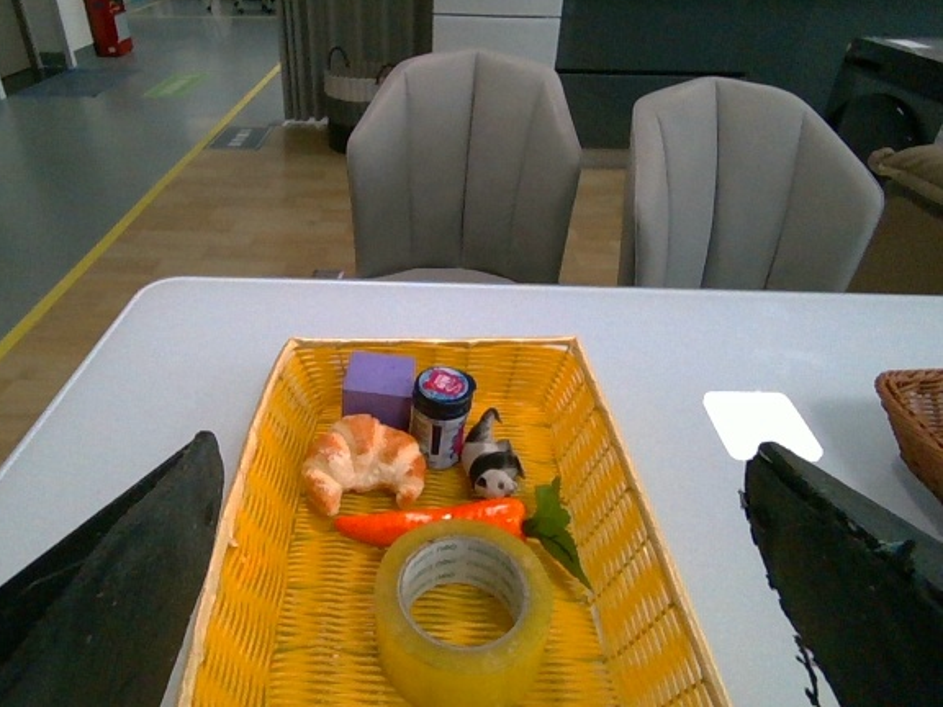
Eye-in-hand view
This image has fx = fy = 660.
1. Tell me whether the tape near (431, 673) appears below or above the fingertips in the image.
In the image, the tape near (431, 673) is below the fingertips.
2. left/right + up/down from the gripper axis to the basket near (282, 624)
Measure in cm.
Shift 9.7 centimetres left and 31.3 centimetres down.
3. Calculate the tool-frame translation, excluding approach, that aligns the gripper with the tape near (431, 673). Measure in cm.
Go 0.1 centimetres left and 28.1 centimetres down.
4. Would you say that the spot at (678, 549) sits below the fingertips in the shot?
Yes.
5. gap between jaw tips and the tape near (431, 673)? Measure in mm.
313 millimetres in a straight line.
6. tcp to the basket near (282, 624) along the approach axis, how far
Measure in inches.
Around 7.5 inches to go.
